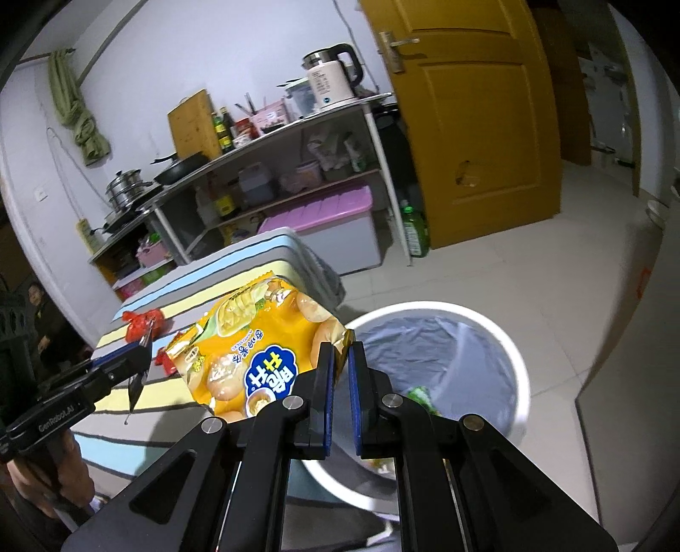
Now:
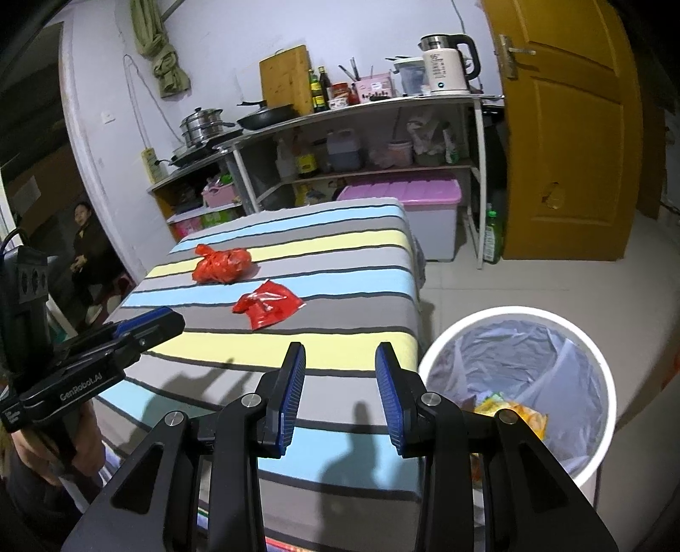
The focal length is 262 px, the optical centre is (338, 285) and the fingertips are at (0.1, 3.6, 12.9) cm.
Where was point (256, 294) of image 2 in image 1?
[168, 347]
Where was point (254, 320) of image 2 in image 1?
[167, 368]
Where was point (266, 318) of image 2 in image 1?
[175, 365]
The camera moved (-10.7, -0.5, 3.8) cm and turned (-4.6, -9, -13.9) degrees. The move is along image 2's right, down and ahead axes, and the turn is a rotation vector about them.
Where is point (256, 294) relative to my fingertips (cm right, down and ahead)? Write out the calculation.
In image 1: (168, 347)
Lens distortion: too large to triangulate
Estimated depth ≈ 33.0 cm
Right of the camera ≈ -10.7 cm
Down from the camera ≈ 1.3 cm
From the fingertips = (right, down, depth) - fingertips = (-10.7, 1.3, 33.0) - (0.1, 3.6, 12.9) = (-10.8, -2.3, 20.1) cm
Would closing now pinch that exact spot? no
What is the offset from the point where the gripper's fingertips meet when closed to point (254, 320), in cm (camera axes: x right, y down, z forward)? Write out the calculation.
In image 1: (167, 368)
Lens distortion: too large to triangulate
Estimated depth ≈ 29.5 cm
Right of the camera ≈ -9.8 cm
Down from the camera ≈ 4.1 cm
From the fingertips = (right, down, depth) - fingertips = (-9.8, 4.1, 29.5) - (0.1, 3.6, 12.9) = (-9.9, 0.5, 16.6) cm
Would closing now pinch that exact spot? no
